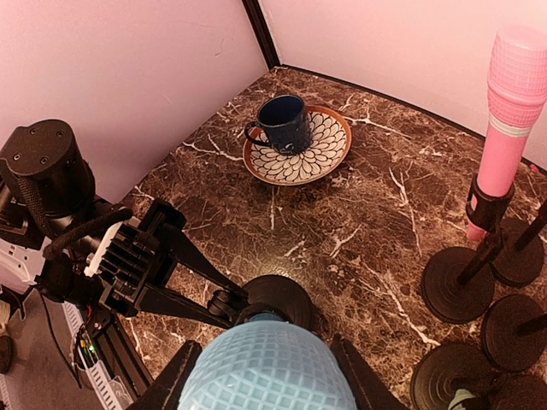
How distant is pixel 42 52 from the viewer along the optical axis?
16.03 inches

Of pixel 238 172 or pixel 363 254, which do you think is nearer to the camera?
pixel 363 254

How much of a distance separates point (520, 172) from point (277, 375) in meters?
0.566

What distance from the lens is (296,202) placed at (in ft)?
1.638

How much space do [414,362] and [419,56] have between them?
0.521 metres

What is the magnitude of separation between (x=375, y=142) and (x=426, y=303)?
31.0cm

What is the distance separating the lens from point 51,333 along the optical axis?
49.4 cm

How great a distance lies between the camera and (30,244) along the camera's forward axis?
0.711 feet

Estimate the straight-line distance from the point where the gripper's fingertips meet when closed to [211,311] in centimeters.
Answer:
13.8

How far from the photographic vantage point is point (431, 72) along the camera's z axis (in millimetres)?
464

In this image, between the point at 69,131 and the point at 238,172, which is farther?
the point at 238,172

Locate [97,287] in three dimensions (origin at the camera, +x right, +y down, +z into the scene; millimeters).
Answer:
(-345, 168, 519)

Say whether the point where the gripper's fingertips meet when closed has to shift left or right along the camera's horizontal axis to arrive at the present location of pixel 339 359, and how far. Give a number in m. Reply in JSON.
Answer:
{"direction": "right", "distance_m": 0.022}

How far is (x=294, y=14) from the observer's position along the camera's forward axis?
611mm

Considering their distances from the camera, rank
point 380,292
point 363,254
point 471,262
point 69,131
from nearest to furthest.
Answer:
point 69,131 → point 471,262 → point 380,292 → point 363,254

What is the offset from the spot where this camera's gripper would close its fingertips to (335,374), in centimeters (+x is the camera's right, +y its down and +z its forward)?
(1.8, -0.7, -2.6)

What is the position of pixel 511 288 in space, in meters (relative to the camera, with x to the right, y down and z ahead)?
(0.350, 0.118, 0.304)

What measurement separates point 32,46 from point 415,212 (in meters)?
0.765

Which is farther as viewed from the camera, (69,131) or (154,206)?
(154,206)

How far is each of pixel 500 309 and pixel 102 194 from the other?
0.836 meters

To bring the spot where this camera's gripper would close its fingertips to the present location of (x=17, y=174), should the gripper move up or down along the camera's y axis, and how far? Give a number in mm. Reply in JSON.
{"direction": "up", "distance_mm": 73}

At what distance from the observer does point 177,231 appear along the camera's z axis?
0.223 metres

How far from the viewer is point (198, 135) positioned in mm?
694

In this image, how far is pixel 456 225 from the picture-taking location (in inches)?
15.12

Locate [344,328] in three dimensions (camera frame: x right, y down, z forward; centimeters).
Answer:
(10.5, 16.5, 36.3)

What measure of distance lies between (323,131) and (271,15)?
0.391 meters

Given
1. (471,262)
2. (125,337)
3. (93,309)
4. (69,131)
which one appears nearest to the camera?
(69,131)
